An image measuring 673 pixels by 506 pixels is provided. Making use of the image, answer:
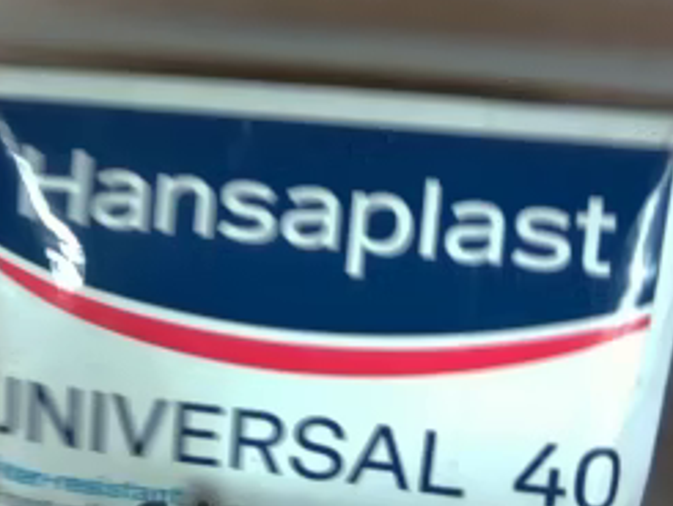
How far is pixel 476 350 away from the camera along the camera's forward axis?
0.097 m

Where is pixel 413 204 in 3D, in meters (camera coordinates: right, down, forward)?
(0.008, -0.005, 0.094)

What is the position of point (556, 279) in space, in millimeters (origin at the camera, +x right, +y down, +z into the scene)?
(22, 3, 96)

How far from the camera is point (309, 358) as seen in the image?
3.79 inches

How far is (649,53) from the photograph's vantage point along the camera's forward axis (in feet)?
0.443

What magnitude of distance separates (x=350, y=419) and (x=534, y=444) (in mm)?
20

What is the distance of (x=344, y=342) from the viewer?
0.316 ft

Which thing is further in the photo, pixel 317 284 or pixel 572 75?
pixel 572 75

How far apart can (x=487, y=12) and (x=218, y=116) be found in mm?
58

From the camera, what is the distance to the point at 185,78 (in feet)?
0.449

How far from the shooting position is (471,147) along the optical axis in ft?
0.307

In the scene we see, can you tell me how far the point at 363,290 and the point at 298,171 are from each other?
1.4 centimetres

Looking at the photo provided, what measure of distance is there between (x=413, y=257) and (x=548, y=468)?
0.091 feet

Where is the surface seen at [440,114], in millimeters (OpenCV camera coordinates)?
(10, -14, 93)

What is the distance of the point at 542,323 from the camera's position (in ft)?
0.319

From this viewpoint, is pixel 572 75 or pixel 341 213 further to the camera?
pixel 572 75

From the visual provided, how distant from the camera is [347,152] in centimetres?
9.3

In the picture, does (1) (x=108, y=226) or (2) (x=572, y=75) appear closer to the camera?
(1) (x=108, y=226)

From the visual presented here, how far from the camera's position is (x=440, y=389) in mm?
98

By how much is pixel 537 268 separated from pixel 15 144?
0.187ft

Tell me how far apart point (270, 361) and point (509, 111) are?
0.036m
